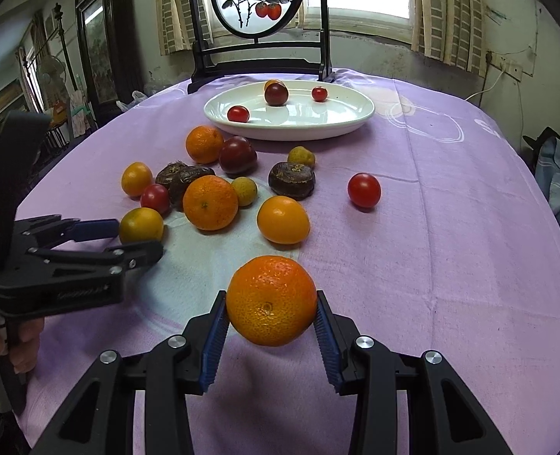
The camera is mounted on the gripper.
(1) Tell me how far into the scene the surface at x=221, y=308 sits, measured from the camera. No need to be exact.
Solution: Somewhere near 98 millimetres.
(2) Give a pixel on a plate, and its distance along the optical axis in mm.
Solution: x=352, y=122, 245 millimetres
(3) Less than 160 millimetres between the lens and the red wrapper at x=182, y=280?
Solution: This photo doesn't show any red wrapper.
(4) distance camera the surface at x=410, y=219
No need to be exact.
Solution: It's about 188 millimetres away.
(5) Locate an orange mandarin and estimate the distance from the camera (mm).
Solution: x=271, y=300, 95 millimetres
